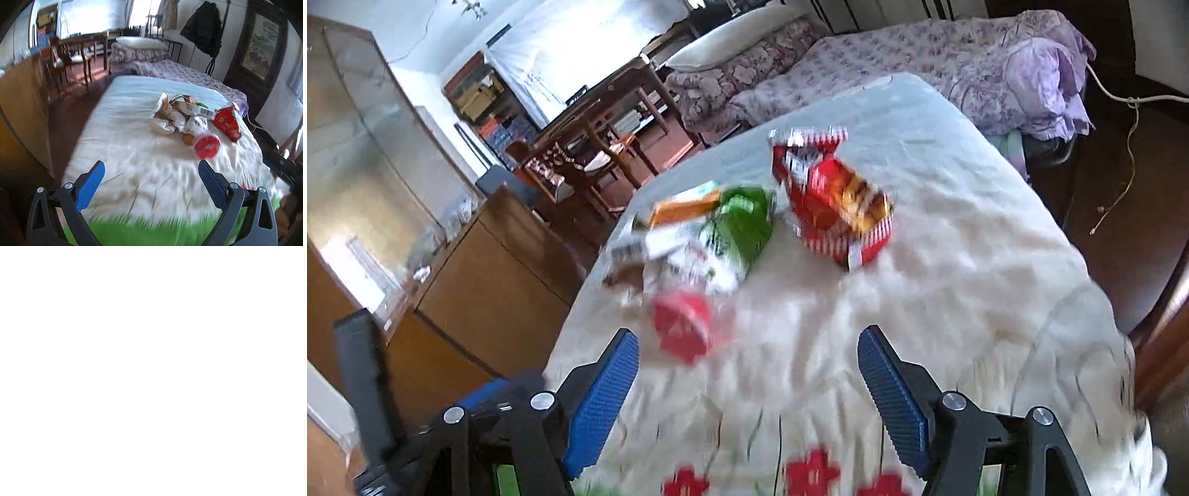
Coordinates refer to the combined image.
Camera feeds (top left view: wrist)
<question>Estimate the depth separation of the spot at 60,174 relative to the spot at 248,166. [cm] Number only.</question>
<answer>36</answer>
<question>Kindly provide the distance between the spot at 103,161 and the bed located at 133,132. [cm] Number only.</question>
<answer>8</answer>
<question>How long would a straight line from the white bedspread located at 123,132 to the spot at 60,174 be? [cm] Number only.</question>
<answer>72</answer>
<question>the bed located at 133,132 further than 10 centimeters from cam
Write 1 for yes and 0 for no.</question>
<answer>1</answer>
